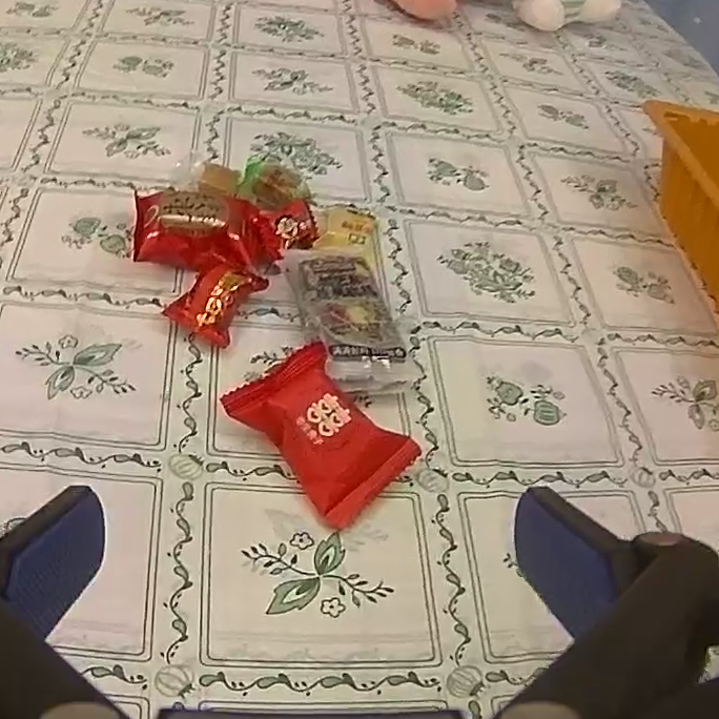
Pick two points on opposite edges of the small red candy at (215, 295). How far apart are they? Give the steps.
Physical size ≈ 3.5 cm
Edge pixels: (191, 336), (232, 269)
Size in pixels = √((232 - 191)² + (336 - 269)²) = 79 px
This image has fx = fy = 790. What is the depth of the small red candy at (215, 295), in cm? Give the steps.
Distance = focal length × physical size / size in pixels = 790 × 3.5 / 79 = 35.0 cm
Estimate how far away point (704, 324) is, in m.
0.417
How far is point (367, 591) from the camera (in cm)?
27.7
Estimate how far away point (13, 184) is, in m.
0.410
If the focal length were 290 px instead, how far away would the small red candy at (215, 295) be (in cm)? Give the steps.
Distance = focal length × physical size / size in pixels = 290 × 3.5 / 79 = 12.8 cm
